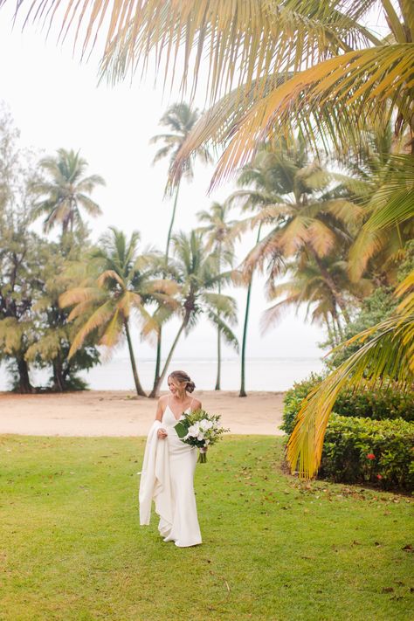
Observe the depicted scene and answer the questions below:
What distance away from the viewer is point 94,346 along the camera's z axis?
32.6 metres

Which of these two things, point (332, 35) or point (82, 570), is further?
point (82, 570)

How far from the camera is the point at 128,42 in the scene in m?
2.82

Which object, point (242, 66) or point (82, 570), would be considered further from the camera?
point (82, 570)

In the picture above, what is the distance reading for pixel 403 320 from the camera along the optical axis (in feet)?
13.3

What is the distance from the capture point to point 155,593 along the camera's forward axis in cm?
503

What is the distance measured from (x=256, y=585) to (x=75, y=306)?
26911mm

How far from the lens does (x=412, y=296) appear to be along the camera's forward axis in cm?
341

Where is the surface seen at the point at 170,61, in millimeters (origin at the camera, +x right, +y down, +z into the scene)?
(-182, -1253, 2781)

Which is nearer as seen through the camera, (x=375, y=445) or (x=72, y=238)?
(x=375, y=445)

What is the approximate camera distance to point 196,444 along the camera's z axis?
20.3 ft

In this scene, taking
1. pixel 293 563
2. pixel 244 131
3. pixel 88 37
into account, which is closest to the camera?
pixel 88 37

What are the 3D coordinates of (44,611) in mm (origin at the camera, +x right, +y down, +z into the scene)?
(-1372, 2552, 4680)

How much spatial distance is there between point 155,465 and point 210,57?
4.56 m

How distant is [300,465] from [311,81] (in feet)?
8.71

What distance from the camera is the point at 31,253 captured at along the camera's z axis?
3048 cm

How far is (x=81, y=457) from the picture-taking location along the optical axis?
11.5 metres

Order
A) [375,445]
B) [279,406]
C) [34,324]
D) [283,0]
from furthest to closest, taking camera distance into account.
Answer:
[34,324] > [279,406] > [375,445] > [283,0]

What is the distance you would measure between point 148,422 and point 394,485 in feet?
36.1

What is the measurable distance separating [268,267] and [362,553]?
20.3m

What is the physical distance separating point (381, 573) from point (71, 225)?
3185cm

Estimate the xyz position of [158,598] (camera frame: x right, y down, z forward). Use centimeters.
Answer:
(-43, 257, 493)

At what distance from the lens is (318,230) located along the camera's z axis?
2266cm
